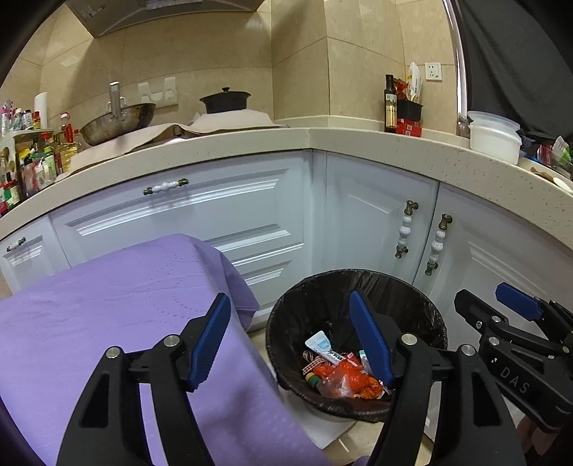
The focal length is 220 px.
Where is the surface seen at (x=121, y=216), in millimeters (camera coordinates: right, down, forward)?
(-432, -63, 442)

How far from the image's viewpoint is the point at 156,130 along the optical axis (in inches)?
17.72

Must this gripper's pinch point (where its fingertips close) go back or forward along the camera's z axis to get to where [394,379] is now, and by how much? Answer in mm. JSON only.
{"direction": "back", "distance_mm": 73}

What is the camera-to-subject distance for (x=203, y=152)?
18.26 inches

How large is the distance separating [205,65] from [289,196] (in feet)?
2.70

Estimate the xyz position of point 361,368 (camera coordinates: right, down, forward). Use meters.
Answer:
(0.125, 0.222, 0.323)

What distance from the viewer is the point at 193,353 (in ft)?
0.22

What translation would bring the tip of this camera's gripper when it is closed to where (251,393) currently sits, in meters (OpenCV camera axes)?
(-0.031, 0.088, 0.014)

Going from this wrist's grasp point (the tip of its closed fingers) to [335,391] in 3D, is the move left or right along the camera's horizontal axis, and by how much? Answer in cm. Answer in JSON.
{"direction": "right", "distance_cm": 6.9}

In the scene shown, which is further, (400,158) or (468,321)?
(400,158)

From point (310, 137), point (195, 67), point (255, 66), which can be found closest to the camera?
point (310, 137)

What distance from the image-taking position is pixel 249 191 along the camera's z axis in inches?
22.96

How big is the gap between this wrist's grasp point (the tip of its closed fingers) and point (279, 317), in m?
0.22

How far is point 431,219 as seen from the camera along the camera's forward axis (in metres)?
0.33

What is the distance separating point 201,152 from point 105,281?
35.5 centimetres

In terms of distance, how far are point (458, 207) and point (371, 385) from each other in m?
0.33

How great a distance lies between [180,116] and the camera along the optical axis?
32.26 inches

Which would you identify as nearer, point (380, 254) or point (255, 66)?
point (380, 254)

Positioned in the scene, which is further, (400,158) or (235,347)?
(400,158)

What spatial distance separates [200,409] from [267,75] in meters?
1.26

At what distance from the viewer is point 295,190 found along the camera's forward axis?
0.65m

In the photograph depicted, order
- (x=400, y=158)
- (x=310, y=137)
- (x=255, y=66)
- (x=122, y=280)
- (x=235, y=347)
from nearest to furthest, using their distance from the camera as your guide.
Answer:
(x=235, y=347) → (x=122, y=280) → (x=400, y=158) → (x=310, y=137) → (x=255, y=66)

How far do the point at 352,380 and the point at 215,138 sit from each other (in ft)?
1.86

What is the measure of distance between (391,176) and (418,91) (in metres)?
0.63

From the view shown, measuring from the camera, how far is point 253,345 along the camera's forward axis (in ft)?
0.70

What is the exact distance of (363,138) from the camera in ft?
1.29

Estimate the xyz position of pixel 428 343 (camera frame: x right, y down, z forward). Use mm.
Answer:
(214, 158, 263)
